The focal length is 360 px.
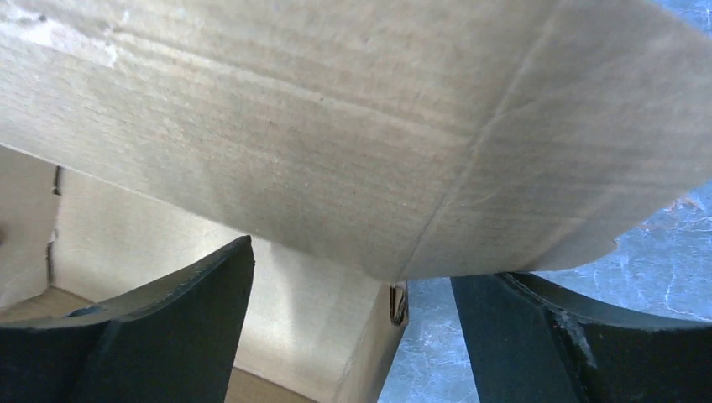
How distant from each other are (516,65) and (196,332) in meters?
0.096

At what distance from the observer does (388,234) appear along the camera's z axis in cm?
9.5

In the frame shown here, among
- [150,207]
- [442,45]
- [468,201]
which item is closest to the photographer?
[442,45]

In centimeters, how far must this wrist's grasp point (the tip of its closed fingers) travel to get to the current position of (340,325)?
5.8

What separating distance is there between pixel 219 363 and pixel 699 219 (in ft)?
0.870

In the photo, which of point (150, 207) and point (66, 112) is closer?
point (66, 112)

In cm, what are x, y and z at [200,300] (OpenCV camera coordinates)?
(-4.1, 2.6, 9.7)

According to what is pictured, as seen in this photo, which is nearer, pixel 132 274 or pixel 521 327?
pixel 521 327

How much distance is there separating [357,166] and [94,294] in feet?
0.617

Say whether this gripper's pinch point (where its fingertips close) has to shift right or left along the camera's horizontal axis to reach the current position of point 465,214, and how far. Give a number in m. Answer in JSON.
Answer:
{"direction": "right", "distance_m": 0.028}

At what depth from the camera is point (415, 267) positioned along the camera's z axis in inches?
4.13

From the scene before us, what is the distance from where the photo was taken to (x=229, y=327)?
119 millimetres

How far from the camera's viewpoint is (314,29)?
0.208ft

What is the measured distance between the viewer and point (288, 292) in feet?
0.606

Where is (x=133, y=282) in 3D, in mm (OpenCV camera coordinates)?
(-116, 42, 189)

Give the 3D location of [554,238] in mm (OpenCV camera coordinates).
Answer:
(52, 9, 93)

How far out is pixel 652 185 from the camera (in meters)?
0.082

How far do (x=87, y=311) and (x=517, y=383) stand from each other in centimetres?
9.8

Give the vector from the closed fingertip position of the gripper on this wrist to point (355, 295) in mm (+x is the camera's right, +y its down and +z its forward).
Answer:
(2, 30, 31)

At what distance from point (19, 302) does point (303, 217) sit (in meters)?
0.181

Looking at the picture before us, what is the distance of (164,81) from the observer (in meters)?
0.076

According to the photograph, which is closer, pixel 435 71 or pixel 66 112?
pixel 435 71

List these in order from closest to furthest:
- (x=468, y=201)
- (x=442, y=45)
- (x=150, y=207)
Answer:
(x=442, y=45)
(x=468, y=201)
(x=150, y=207)

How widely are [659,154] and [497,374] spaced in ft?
0.220

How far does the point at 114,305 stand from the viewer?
0.262 feet

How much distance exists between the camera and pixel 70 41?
0.075 metres

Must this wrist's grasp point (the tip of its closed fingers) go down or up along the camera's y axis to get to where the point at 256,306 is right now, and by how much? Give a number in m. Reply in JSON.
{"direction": "down", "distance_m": 0.037}
